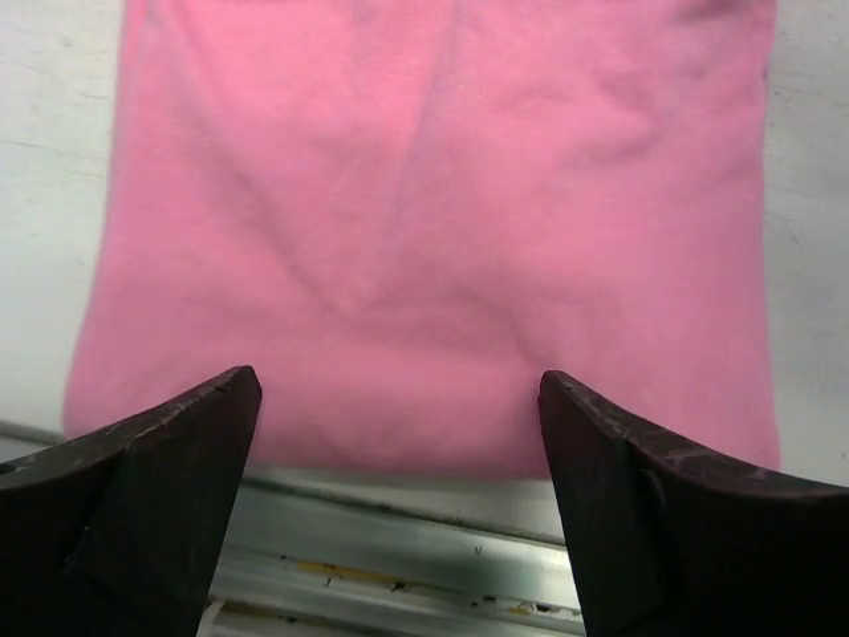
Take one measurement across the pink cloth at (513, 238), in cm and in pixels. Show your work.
Actual size ≈ 20.3 cm
Edge pixels: (104, 238), (760, 238)
Size in the image = 760 − 104 = 656 px
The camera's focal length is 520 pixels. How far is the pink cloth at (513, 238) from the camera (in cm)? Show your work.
Distance = focal length × actual size / size in the image = 520 × 20.3 / 656 = 16.1 cm
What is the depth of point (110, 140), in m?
0.179
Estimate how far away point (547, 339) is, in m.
0.153
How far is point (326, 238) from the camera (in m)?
0.166
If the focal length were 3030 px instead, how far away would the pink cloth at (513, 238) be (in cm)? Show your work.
Distance = focal length × actual size / size in the image = 3030 × 20.3 / 656 = 93.8 cm
